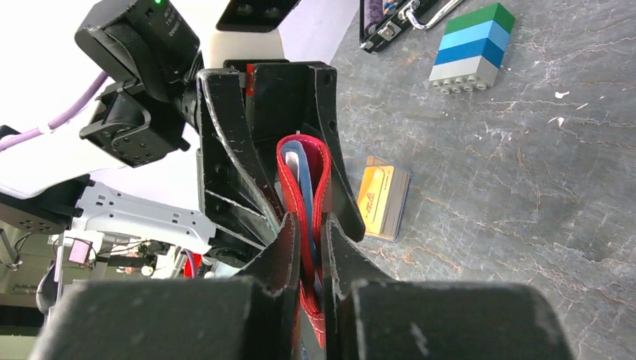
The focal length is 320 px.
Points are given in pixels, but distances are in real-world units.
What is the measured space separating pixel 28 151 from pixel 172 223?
216 mm

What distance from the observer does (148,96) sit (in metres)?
0.27

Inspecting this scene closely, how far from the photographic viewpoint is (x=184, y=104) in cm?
25.9

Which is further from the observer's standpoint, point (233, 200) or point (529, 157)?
point (529, 157)

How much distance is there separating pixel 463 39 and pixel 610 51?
0.429 feet

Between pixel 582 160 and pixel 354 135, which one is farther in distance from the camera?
pixel 354 135

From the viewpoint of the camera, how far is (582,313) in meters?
0.22

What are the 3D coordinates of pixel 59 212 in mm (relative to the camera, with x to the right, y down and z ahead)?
(-338, 41, 422)

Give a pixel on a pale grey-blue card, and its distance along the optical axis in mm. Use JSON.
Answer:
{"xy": [298, 176], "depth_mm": 143}

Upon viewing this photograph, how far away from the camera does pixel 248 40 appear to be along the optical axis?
0.684 ft

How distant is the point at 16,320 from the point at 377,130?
229.33 inches

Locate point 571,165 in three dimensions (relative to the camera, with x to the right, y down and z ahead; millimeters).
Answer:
(203, -13, 256)

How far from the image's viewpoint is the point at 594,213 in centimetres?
23.4

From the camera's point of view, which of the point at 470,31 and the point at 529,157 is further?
the point at 470,31

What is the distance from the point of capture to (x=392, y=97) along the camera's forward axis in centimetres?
48.0

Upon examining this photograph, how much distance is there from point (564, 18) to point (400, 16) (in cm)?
22.2

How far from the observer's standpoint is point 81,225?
44.7 cm

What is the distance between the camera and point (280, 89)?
21.5 centimetres

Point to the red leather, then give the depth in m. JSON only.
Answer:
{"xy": [321, 160], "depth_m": 0.154}
